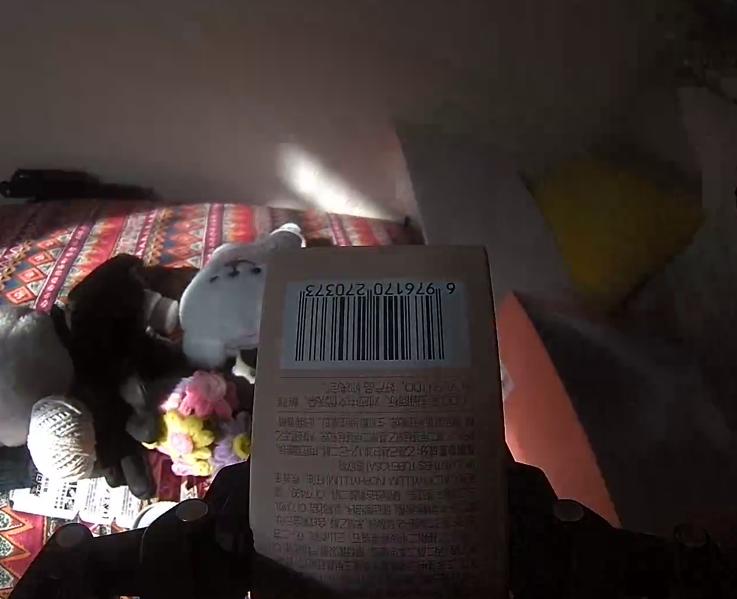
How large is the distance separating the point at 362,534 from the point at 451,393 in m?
0.04

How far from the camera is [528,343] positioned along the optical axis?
354mm

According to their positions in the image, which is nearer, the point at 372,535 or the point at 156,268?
the point at 372,535

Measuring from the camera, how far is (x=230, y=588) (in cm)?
6.2

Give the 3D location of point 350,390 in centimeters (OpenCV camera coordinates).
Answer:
(-0.4, 2.1, 8.4)

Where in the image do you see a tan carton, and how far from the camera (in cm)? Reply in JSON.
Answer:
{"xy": [375, 412], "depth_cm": 8.2}

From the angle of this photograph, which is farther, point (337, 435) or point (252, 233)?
point (252, 233)

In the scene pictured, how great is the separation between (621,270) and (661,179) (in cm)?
20.1

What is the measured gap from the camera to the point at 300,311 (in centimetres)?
9.2

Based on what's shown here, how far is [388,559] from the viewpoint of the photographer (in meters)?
0.07

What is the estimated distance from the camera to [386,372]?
0.280 ft

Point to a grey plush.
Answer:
[218, 309]

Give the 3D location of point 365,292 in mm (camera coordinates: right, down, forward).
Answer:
(-1, -2, 93)

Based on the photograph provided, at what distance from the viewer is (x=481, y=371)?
0.08m

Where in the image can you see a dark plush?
(107, 349)

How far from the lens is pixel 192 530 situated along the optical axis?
0.06m

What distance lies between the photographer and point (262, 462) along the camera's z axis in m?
0.08

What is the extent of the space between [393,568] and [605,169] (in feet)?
2.48

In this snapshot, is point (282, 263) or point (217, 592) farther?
point (282, 263)

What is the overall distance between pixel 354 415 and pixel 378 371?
0.46 inches
